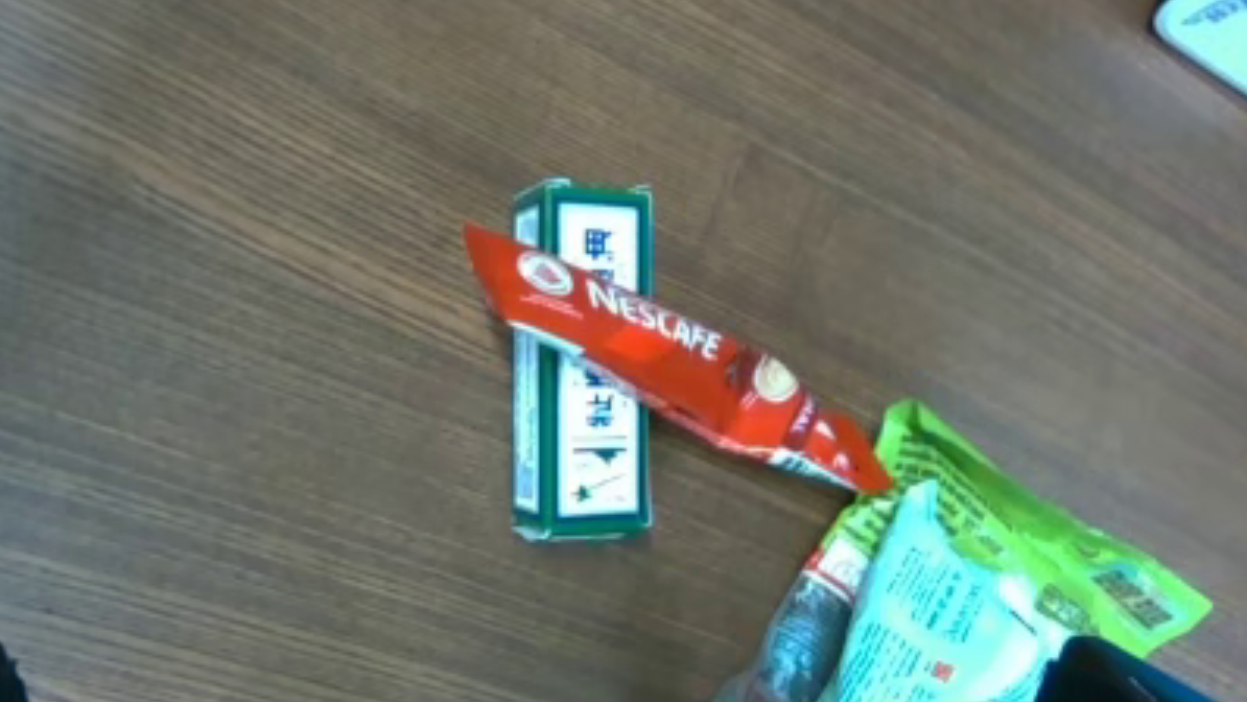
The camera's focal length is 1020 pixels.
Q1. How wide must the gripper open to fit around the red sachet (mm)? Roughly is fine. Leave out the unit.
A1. 26

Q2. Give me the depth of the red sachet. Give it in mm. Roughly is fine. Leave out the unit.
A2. 283

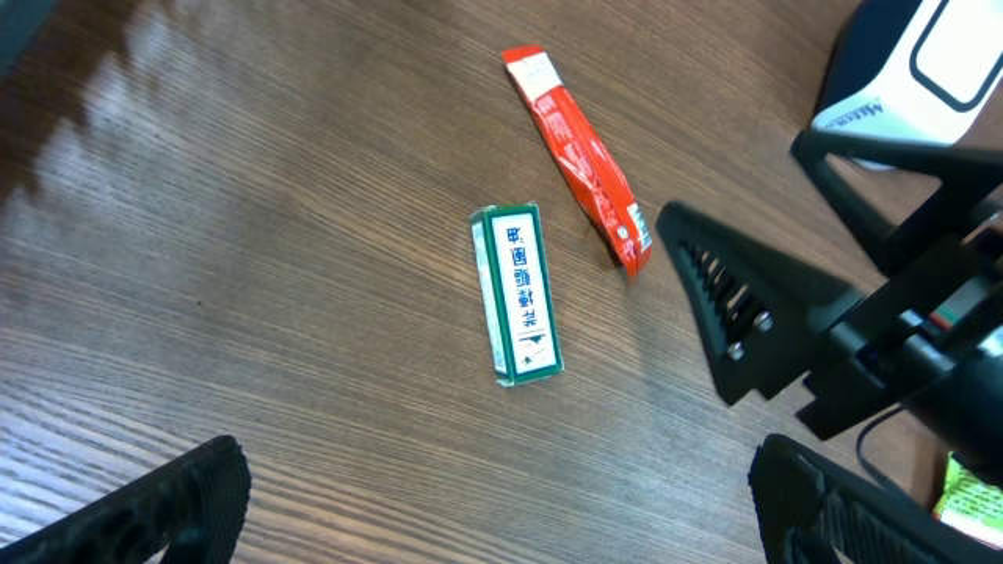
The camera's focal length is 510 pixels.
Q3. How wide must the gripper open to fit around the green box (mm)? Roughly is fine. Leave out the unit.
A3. 36

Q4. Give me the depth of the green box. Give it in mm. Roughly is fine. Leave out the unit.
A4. 271

